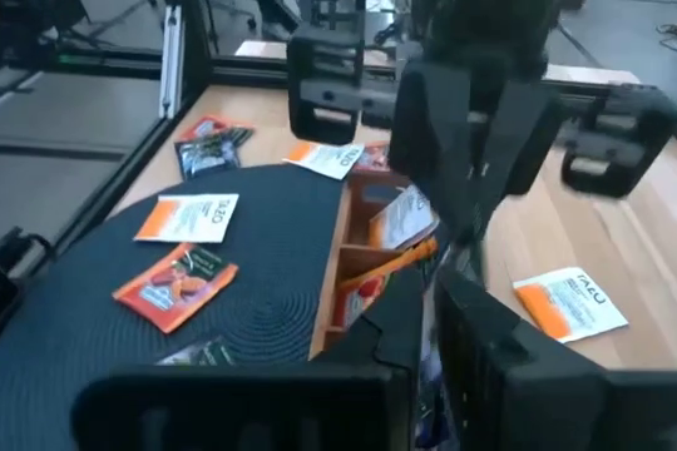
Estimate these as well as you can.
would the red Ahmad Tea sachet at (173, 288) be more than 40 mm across Yes
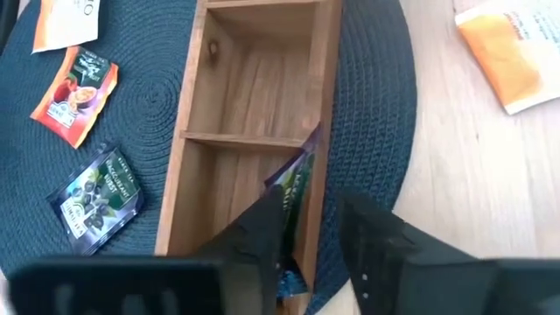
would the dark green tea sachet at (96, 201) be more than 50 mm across Yes
